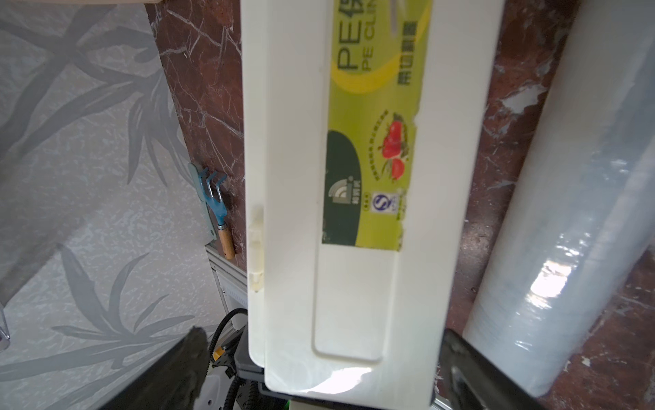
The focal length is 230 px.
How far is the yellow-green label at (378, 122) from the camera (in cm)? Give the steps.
True span: about 2.6 cm
Opposite edges: (328, 119), (414, 125)
Apparent span = sqrt((414 - 328)^2 + (125 - 119)^2) = 86 px
Depth = focal length * true span / apparent span = 230 * 2.6 / 86 = 7.0 cm
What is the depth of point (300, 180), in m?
0.08
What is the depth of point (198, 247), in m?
0.64
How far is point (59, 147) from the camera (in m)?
0.40
